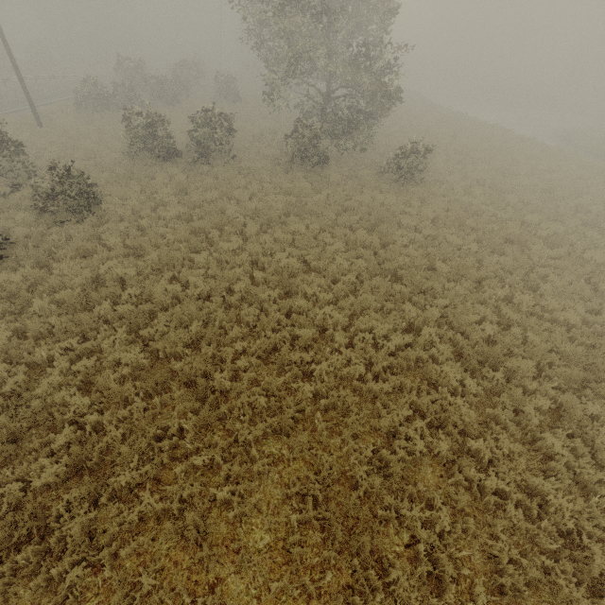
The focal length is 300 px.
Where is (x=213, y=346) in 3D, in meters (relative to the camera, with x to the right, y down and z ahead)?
(-2.28, 1.12, 7.71)

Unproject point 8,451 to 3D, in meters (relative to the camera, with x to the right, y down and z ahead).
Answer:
(-5.73, 2.90, 5.89)

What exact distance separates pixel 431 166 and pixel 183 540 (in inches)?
860

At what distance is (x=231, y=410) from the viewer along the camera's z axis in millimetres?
6738

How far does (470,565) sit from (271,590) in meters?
3.29

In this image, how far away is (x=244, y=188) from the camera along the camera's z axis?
49.9 ft

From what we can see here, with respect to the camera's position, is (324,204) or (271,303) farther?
(324,204)

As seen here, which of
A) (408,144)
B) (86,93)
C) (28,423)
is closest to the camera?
(28,423)

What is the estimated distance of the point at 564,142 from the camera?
2936 centimetres

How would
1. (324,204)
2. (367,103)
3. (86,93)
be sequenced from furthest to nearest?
1. (86,93)
2. (367,103)
3. (324,204)

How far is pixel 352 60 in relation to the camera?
52.8ft

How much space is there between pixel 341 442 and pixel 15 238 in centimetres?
1299

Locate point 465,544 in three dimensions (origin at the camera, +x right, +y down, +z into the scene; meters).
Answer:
(2.82, 4.20, 5.24)

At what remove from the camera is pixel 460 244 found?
498 inches

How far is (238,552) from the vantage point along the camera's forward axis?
4.97 meters

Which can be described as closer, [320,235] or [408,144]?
[320,235]

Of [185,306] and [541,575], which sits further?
[185,306]

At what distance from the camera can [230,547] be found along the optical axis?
501cm

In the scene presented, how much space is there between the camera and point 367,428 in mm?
6590

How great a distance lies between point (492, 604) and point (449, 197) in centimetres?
1614

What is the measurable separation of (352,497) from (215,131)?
18.1 meters
